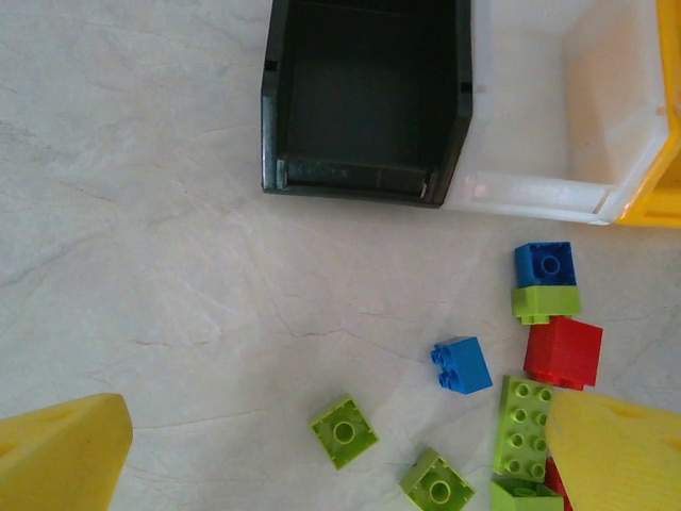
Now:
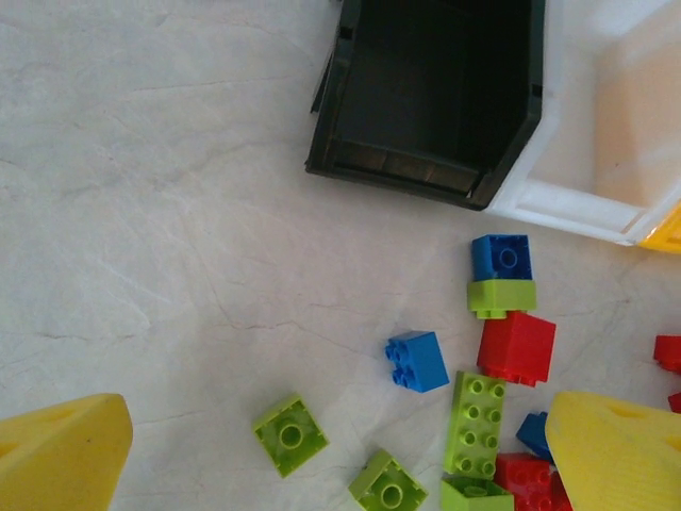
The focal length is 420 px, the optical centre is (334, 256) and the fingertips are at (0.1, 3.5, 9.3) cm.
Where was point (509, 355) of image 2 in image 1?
[553, 359]
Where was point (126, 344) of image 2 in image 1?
[201, 349]
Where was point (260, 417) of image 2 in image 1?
[316, 415]
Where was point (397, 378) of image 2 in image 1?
[443, 381]
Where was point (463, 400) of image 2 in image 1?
[509, 404]
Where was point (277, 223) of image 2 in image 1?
[327, 240]
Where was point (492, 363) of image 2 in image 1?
[537, 367]
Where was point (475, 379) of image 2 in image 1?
[520, 383]
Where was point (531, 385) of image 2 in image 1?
[579, 390]
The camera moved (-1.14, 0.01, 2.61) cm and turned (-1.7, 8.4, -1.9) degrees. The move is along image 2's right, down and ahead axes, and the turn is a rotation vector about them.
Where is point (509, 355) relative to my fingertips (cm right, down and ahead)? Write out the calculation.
Match in image 1: (553, 359)
Lens distortion: small
Without the rotation = (553, 359) rotated by (1.7, -8.4, 1.9) degrees = (476, 346)
Shift in x = 476 - 509 = -33 px
Pixels from centre = 476 - 334 = 142 px
Depth = (focal length * move right - pixels from centre * move ahead) / shift = (420 * (-1.14) - 142 * 2.61) / (-33) = (-478.8 - 370.62) / (-33) = -849.42 / (-33) = 25.7 cm
Right of the camera = (x - centre x) * depth / focal length = (509 - 334) * 25.7 / 420 = 10.7 cm
Down from the camera = (y - centre y) * depth / focal length = (355 - 256) * 25.7 / 420 = 6.1 cm
Offset = (right, down, depth) - fingertips = (10.7, 6.1, 25.7) - (0.1, 3.5, 9.3) = (10.6, 2.6, 16.4) cm
Between the fingers? no
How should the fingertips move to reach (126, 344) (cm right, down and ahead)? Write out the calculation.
Match in image 1: (201, 349)
Lens distortion: small
Without the rotation = (201, 349) rotated by (1.7, -8.4, 1.9) degrees = (127, 335)
Shift in y = 335 - 344 = -9 px, too small to triangulate
Estimated depth: about 23.6 cm
Right of the camera = (x - centre x) * depth / focal length = (126 - 334) * 23.6 / 420 = -11.7 cm
Down from the camera = (y - centre y) * depth / focal length = (344 - 256) * 23.6 / 420 = 4.9 cm
Offset = (right, down, depth) - fingertips = (-11.7, 4.9, 23.6) - (0.1, 3.5, 9.3) = (-11.8, 1.4, 14.3) cm
Between the fingers? no
